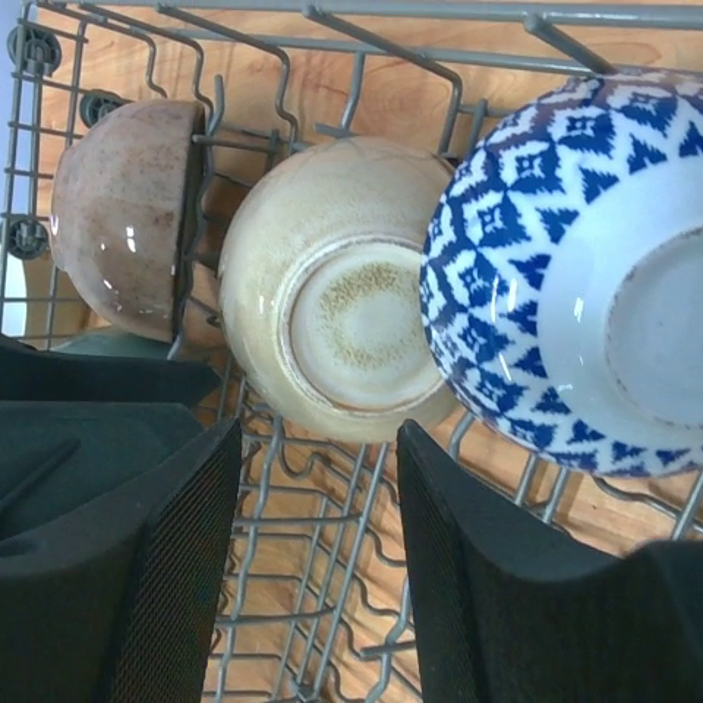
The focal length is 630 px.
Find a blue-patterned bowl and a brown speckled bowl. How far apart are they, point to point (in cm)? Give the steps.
Blue-patterned bowl: at (639, 257), depth ≈ 13.2 cm
Brown speckled bowl: at (131, 169), depth ≈ 28.7 cm
Offset in the image plane ≈ 17.1 cm
Depth offset = 28.7 - 13.2 = 15.5 cm
Distance = sqrt(offset in the image plane^2 + depth offset^2) = sqrt(17.1^2 + 15.5^2) = 23.1 cm
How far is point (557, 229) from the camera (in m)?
0.14
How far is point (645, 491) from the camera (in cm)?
22.6
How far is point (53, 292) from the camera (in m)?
0.46
